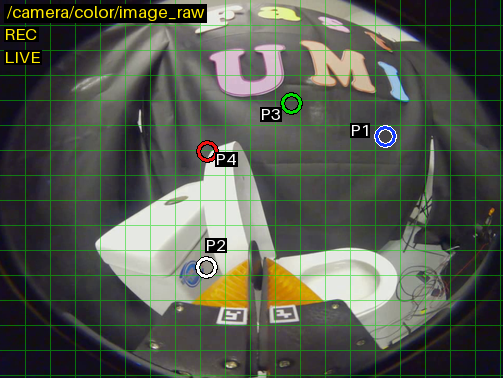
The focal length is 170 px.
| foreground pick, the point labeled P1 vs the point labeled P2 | The point labeled P2. |
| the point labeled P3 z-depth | 23.4 inches. |
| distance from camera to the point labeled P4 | 25.8 inches. |
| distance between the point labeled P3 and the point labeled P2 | 26.8 inches. |
